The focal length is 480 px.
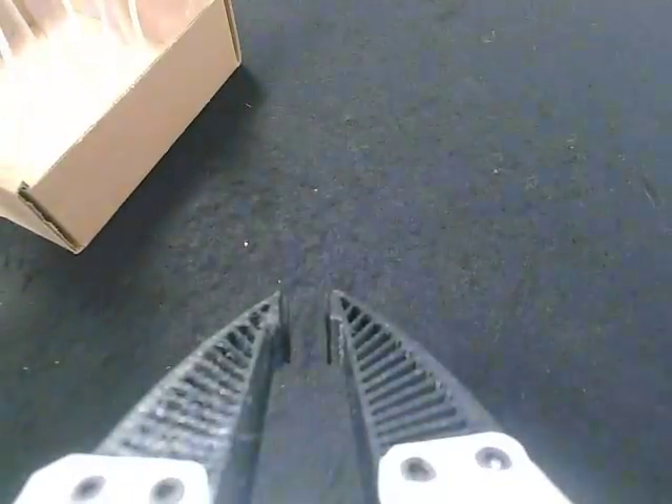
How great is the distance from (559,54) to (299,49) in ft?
0.503

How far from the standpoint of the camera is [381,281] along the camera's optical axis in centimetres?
21.1

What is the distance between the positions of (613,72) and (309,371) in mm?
240

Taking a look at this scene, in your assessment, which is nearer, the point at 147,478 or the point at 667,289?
the point at 147,478

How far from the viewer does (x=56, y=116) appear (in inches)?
10.40

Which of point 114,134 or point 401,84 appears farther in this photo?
point 401,84

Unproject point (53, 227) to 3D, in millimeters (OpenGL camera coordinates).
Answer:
(-117, 8, -203)

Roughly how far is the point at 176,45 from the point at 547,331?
212 mm

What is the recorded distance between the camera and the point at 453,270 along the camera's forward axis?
0.698 feet

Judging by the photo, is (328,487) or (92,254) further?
(92,254)

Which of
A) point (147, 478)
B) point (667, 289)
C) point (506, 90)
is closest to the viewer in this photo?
point (147, 478)

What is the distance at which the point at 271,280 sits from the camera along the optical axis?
8.37 inches

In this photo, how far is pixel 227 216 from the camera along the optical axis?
0.231m

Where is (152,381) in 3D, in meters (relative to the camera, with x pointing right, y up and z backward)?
(-0.071, -0.054, -0.192)

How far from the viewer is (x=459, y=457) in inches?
3.10

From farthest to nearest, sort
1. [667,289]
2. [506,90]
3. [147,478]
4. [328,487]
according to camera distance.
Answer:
[506,90]
[667,289]
[328,487]
[147,478]

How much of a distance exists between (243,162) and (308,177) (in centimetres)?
3.6

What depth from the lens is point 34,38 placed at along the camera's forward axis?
0.969 ft

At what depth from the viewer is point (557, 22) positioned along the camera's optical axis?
0.294 meters

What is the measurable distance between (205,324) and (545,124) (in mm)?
201

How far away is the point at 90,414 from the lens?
0.617ft

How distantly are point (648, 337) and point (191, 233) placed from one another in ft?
0.667

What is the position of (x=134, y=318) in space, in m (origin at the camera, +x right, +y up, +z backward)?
(-0.084, -0.031, -0.206)
